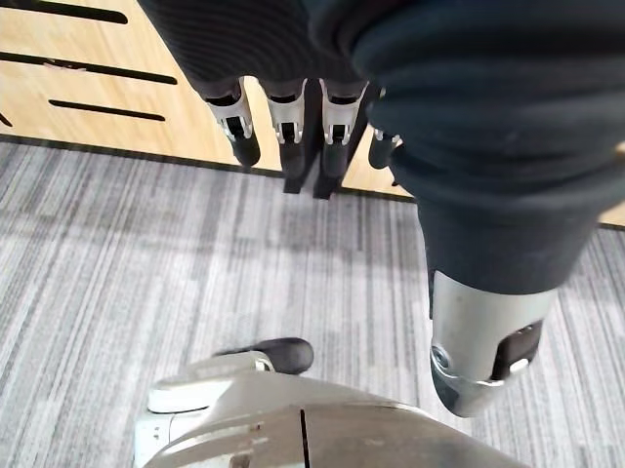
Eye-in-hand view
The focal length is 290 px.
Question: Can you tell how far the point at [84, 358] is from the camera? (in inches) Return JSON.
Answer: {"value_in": 20.0}

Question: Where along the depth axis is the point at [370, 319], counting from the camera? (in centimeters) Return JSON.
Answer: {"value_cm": 60.2}

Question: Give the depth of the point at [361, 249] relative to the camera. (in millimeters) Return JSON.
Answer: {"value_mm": 660}

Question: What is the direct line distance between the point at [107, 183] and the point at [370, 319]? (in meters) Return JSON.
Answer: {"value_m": 0.622}

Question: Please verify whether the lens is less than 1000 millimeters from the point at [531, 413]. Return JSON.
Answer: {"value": true}

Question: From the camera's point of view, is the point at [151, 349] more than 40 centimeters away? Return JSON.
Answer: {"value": true}

